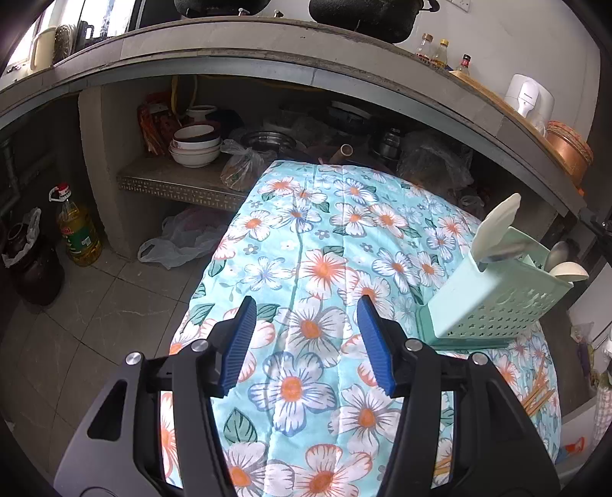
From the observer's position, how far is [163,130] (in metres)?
0.616

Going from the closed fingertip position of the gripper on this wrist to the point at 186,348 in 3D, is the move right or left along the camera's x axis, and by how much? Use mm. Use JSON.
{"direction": "left", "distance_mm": 43}

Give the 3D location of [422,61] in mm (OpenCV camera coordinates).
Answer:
(193, -305, 271)

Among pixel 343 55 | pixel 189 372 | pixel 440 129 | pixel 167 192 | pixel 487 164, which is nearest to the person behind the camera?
pixel 189 372

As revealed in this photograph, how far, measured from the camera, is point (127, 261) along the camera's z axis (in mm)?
730

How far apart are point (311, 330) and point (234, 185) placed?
1.605ft

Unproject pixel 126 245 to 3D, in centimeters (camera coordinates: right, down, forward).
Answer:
(-68.0, 0.8, 69.0)

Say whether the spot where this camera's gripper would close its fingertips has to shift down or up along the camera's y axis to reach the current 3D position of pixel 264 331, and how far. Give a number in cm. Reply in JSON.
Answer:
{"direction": "down", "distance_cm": 3.7}

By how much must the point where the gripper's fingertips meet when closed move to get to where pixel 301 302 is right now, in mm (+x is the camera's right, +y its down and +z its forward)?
(-5, 19, 80)

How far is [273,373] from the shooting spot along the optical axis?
162mm

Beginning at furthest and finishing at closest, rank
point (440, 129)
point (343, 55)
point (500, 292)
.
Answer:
1. point (440, 129)
2. point (343, 55)
3. point (500, 292)

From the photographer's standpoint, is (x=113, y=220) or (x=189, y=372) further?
(x=113, y=220)

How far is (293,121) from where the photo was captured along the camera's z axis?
2.400ft

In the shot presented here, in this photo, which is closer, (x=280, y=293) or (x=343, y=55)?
(x=280, y=293)

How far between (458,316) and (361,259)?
131mm

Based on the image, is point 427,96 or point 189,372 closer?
point 189,372

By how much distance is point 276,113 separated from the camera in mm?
748

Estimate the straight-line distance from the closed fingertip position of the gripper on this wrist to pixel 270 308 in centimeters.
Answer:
7.8

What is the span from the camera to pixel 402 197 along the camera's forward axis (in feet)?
1.335

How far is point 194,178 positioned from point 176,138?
0.141 metres

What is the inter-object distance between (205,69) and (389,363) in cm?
51.4

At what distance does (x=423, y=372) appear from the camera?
2.38 inches

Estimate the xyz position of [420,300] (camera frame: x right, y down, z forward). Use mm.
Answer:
(139, 70, 260)

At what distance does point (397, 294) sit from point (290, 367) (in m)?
0.144

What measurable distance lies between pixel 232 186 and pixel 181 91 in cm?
54.5

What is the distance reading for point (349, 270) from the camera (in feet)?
0.832

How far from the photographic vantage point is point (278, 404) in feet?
0.476
